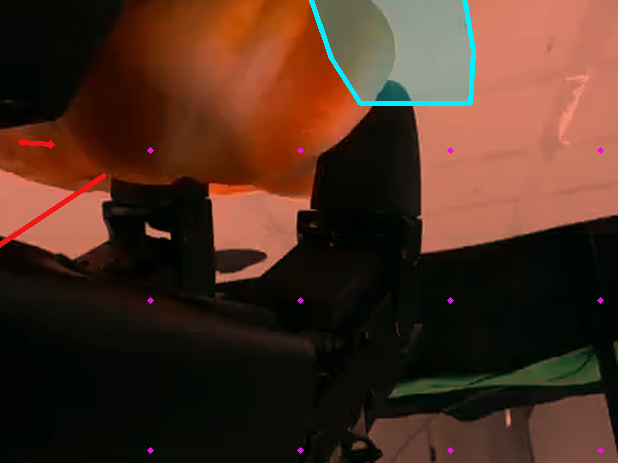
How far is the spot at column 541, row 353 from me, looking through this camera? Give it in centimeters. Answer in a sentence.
The spot at column 541, row 353 is at a depth of 76.3 cm.
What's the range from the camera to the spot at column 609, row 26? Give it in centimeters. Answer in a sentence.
From the lens, the spot at column 609, row 26 is about 21.2 cm away.
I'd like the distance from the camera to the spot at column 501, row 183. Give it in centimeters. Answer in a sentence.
The spot at column 501, row 183 has a depth from the camera of 36.6 cm.
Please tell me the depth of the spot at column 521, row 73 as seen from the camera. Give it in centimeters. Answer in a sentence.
The spot at column 521, row 73 lies at roughly 24.0 cm from the camera.
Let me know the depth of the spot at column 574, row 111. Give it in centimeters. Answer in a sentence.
In camera coordinates, the spot at column 574, row 111 has a depth of 27.9 cm.
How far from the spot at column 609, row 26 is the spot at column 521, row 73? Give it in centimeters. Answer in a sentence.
The direct distance between the spot at column 521, row 73 and the spot at column 609, row 26 works out to 3.7 cm.
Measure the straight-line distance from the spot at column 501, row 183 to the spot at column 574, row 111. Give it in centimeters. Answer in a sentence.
Measured point to point, the spot at column 501, row 183 and the spot at column 574, row 111 are 9.1 cm apart.
